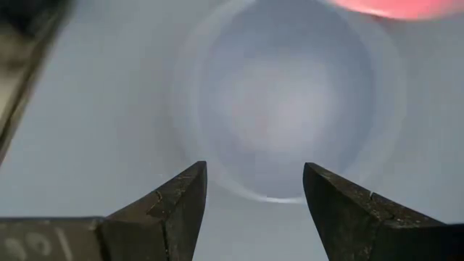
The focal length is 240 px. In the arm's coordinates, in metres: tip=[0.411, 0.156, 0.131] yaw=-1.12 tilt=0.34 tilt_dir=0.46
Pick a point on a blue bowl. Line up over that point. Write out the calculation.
Blue bowl: at (282, 94)
Going straight down, the gripper lands at: (244, 150)
Error right in the image ≈ 0.034 m
Error up in the image ≈ 0.050 m
Image right, in the arm's axes = (cos(yaw), sin(yaw)) = (cos(-1.12), sin(-1.12)) = (0.436, -0.900)
Image up, in the arm's axes = (-sin(yaw), cos(yaw)) = (0.900, 0.436)
Move = error right * image right + error up * image up = 0.034 * (0.436, -0.900) + 0.050 * (0.900, 0.436) = (0.060, -0.009) m
New position = tip + move = (0.411, 0.156) + (0.060, -0.009) = (0.471, 0.147) m
Distance to move = sqrt(0.060^2 + (-0.009)^2) = 0.061 m
Lined up to begin with (within 0.02 m)? 0.061 >= 0.02, so no
